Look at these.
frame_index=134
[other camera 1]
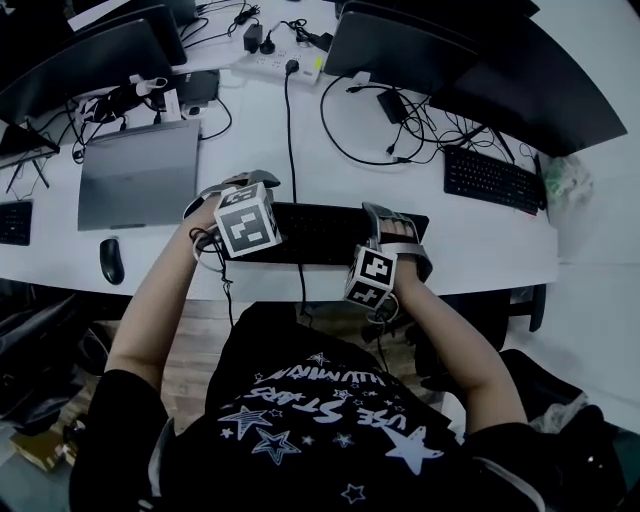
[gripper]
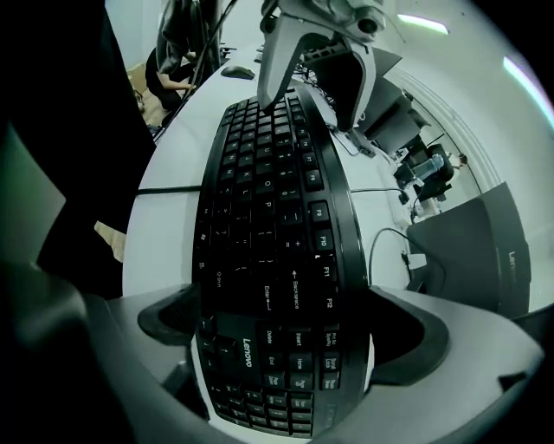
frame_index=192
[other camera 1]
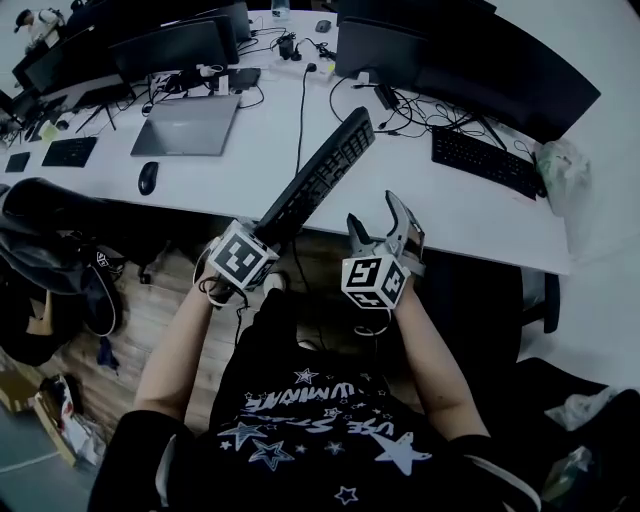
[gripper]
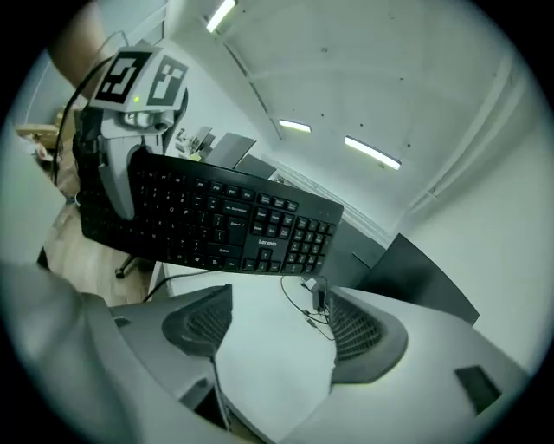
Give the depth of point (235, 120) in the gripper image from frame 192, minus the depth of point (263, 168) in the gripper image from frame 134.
3197 millimetres

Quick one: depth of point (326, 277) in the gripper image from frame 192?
around 600 millimetres

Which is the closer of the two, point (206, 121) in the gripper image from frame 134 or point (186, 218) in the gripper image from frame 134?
point (186, 218) in the gripper image from frame 134

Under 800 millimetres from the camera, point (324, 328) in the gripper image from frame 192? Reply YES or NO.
YES

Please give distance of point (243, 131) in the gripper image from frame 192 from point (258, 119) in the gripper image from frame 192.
around 682 millimetres

